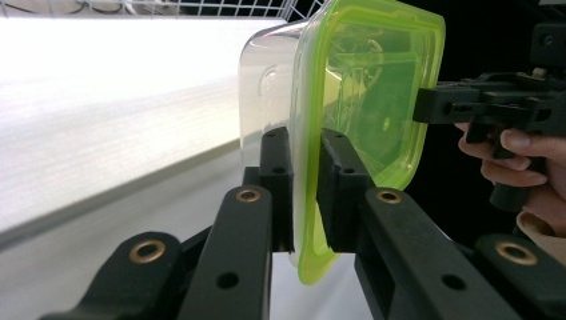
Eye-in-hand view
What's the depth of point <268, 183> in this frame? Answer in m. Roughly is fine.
approx. 0.08 m

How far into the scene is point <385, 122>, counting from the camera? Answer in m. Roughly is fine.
approx. 0.21 m

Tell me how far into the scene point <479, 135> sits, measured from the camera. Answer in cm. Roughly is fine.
approx. 23 cm

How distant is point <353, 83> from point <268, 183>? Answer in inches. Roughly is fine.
approx. 5 in

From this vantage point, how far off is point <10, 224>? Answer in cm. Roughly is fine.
approx. 27 cm

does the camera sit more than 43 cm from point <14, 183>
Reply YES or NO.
NO

